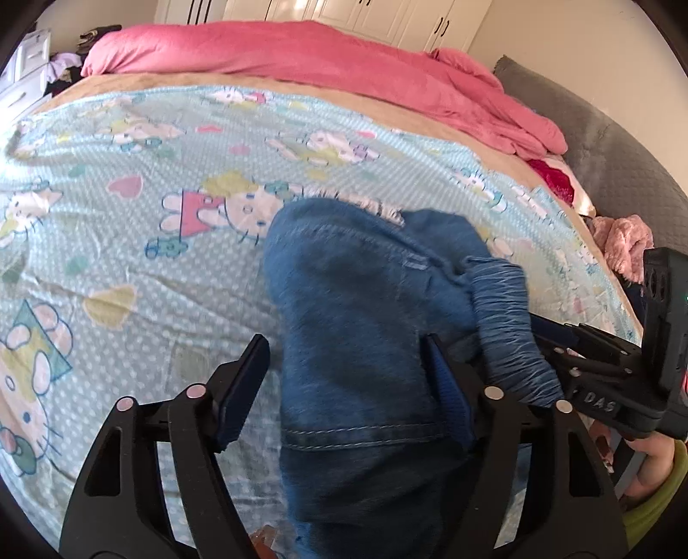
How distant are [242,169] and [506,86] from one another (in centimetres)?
208.0

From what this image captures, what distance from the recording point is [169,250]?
0.461 ft

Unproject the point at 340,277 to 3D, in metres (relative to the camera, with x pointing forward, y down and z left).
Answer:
(0.108, 0.001, 0.001)

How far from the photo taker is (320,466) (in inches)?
2.37

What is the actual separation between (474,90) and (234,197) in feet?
3.565

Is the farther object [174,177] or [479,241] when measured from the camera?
[479,241]

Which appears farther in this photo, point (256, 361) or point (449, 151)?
point (449, 151)

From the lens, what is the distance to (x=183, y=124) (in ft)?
0.762

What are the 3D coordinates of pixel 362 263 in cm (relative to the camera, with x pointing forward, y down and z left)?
(12.0, -0.5, -0.9)

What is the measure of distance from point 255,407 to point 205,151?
9.02 inches

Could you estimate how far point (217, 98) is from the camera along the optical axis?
29.9 cm

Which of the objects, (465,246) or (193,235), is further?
(465,246)

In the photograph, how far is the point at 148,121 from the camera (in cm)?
21.7

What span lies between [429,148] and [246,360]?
0.437 m

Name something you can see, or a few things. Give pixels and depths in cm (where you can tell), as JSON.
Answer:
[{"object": "grey padded headboard", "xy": [615, 164]}, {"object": "cartoon-cat bedsheet", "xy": [129, 258], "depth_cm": 12.6}, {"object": "fluffy pink cloth", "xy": [624, 241]}, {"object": "pink duvet", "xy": [301, 47], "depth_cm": 44.0}]

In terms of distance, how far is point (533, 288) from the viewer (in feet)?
0.790

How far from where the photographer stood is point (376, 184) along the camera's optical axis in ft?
0.858

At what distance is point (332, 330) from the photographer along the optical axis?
8.7 cm
